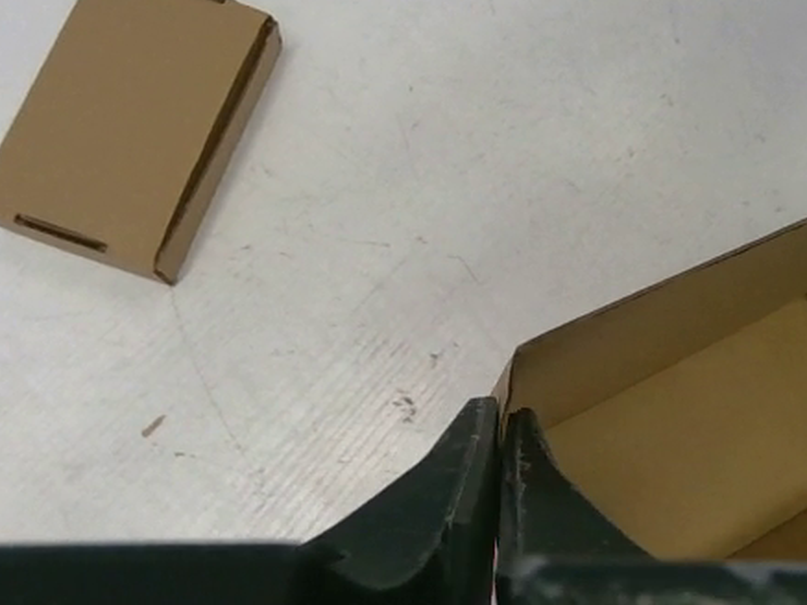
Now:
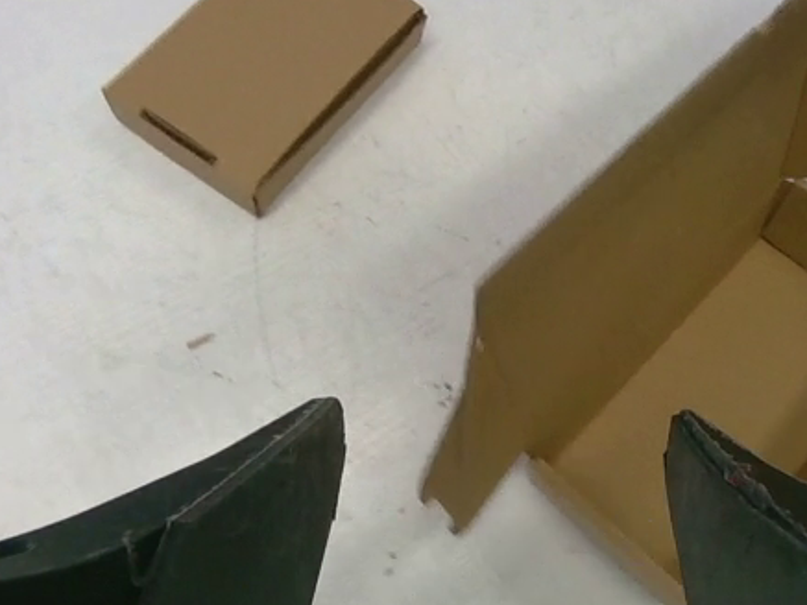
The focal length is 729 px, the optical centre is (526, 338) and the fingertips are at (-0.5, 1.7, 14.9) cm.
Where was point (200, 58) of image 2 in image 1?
[56, 142]
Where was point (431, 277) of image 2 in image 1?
[362, 295]
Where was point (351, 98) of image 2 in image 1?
[224, 136]
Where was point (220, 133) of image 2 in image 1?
[101, 217]
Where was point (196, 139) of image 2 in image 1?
[79, 231]
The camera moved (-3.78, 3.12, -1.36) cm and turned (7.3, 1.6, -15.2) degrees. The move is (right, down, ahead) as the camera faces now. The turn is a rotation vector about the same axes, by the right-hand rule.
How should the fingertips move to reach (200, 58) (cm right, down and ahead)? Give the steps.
In image 1: (56, 142)
Lens distortion: small
With the camera's turn undone = (56, 142) rotated by (-7.3, -1.6, 15.2) degrees = (99, 120)
Disparity in x = 99 − 200 = -101 px
Pixels from centre = 99 − 526 = -427 px
Depth = (focal length × move right − pixels from centre × move ahead) / disparity = (729 × (-3.78) − (-427) × (-1.36)) / (-101) = (-2755.62 − 580.72) / (-101) = -3336.34 / (-101) = 33.0 cm
Right of the camera ≈ -15.0 cm
Down from the camera ≈ -12.9 cm
From the fingertips = (right, down, depth) − fingertips = (-15.0, -12.9, 33.0) − (-0.5, 1.7, 14.9) = (-14.5, -14.6, 18.1) cm
Between the fingers? no
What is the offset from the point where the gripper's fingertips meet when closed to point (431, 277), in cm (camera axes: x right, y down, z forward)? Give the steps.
In image 1: (362, 295)
Lens distortion: small
With the camera's turn undone = (362, 295) rotated by (-7.3, -1.6, 15.2) degrees = (346, 343)
Disparity in x = 346 − 431 = -85 px
Pixels from centre = 346 − 526 = -180 px
Depth = (focal length × move right − pixels from centre × move ahead) / disparity = (729 × (-3.78) − (-180) × (-1.36)) / (-85) = (-2755.62 − 244.8) / (-85) = -3000.42 / (-85) = 35.3 cm
Right of the camera = (x − centre x) × depth / focal length = (431 − 526) × 35.3 / 729 = -4.6 cm
Down from the camera = (y − centre y) × depth / focal length = (277 − 338) × 35.3 / 729 = -3.0 cm
From the fingertips = (right, down, depth) − fingertips = (-4.6, -3.0, 35.3) − (-0.5, 1.7, 14.9) = (-4.1, -4.7, 20.4) cm
Between the fingers? no
